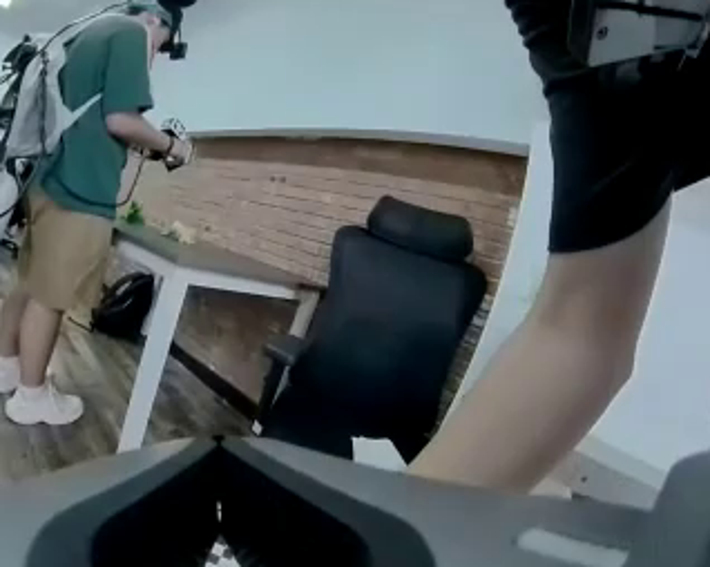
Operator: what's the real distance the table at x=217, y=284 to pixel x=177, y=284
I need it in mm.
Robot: The table at x=217, y=284 and pixel x=177, y=284 are 134 millimeters apart.
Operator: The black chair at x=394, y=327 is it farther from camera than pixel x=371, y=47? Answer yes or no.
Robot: No.
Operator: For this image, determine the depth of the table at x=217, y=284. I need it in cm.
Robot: Seen from the camera, the table at x=217, y=284 lies at a depth of 89.9 centimeters.
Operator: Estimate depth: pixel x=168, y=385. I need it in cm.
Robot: Pixel x=168, y=385 is at a depth of 143.8 centimeters.
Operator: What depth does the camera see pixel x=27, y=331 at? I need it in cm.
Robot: The estimated depth of pixel x=27, y=331 from the camera is 65.6 centimeters.
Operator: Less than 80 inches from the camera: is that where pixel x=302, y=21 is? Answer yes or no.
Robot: Yes.
